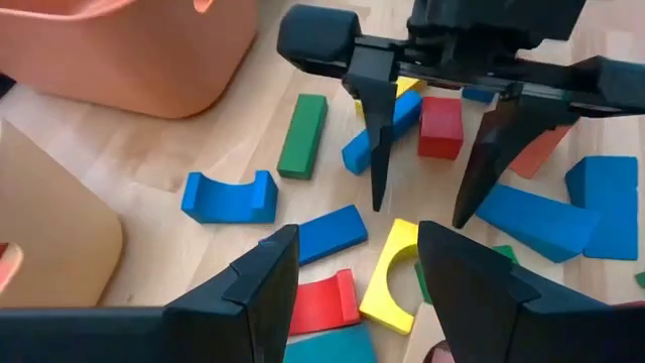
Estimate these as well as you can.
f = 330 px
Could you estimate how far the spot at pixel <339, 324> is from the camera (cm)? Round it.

19 centimeters

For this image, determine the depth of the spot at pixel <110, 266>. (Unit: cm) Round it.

22 centimeters

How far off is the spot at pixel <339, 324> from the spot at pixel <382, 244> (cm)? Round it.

6 centimeters

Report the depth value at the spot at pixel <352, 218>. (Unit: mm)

222 millimeters

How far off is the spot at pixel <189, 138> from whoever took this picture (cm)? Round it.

29 centimeters

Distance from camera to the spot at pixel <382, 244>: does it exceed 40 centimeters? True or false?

false

